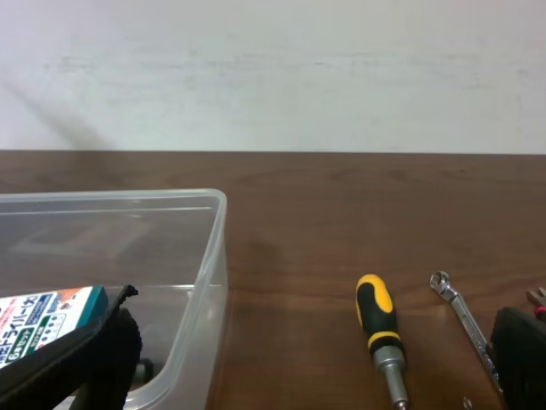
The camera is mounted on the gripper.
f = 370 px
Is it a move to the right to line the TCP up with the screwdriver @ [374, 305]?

Yes

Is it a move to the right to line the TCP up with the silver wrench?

Yes

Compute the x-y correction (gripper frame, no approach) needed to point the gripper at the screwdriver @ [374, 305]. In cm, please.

The in-plane displacement from the gripper axis to the screwdriver @ [374, 305] amounts to 4.8 cm to the right and 12.0 cm down.

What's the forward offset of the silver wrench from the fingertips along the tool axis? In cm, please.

Ignoring sideways offset, the silver wrench is ahead of the fingertips along the approach axis by 20.7 cm.

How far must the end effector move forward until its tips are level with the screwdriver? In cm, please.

In the gripper's forward direction, the gap from the tips to the screwdriver measures 15.7 cm.

